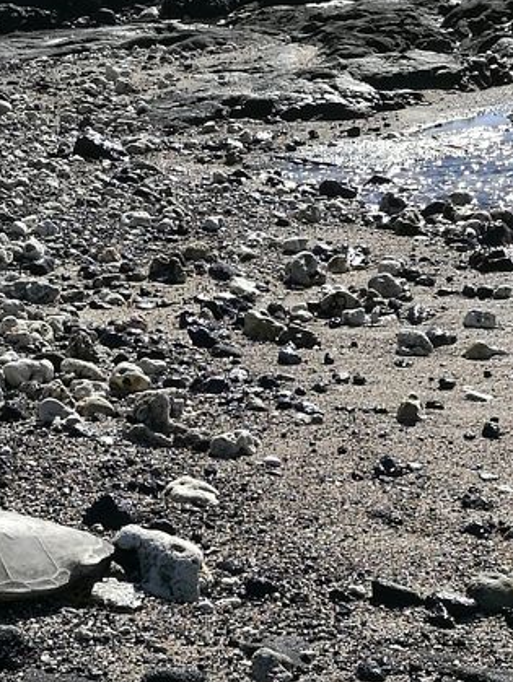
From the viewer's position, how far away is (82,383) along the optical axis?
9.44 m

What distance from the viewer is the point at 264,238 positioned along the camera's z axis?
14.0 metres

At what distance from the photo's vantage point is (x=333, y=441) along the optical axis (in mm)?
9108

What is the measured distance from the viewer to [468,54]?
78.6ft

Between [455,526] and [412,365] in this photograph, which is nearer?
[455,526]

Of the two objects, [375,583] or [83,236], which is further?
[83,236]

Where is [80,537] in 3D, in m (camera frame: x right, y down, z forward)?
(-0.79, 0.88, 6.91)

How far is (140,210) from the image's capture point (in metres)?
14.7

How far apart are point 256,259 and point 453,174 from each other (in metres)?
4.67

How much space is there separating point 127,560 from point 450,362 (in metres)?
4.36

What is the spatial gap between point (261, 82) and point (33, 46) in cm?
558

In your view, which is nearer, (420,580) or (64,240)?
(420,580)

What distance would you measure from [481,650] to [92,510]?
6.93ft

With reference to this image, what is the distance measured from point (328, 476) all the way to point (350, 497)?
31cm

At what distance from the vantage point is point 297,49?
24545 millimetres

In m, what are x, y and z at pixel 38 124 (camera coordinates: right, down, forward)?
(-2.57, -2.55, 18.46)

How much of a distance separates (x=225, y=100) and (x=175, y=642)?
14815mm

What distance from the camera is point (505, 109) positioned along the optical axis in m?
20.8

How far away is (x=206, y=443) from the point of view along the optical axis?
29.0 ft

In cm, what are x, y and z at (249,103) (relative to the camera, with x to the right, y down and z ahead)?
(-9, -308, 2046)

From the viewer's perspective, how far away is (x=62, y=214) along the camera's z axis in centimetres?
1415

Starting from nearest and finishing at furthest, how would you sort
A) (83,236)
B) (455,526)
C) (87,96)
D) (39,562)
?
(39,562), (455,526), (83,236), (87,96)

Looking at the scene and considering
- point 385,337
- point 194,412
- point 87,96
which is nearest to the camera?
point 194,412
